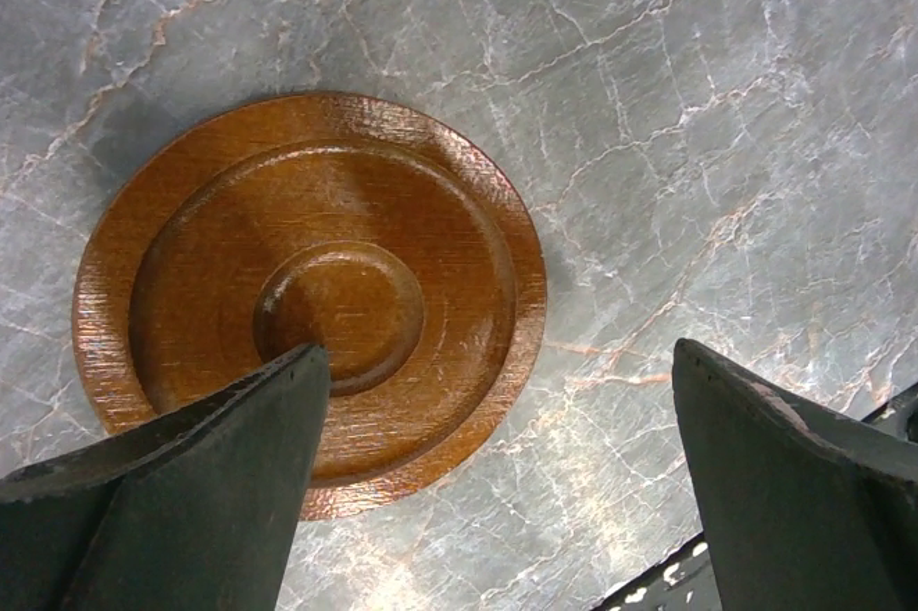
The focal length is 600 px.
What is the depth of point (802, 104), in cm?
19.0
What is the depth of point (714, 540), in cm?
11.9
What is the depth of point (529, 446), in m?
0.192
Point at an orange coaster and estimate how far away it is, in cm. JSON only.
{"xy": [320, 222], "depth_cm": 14.0}
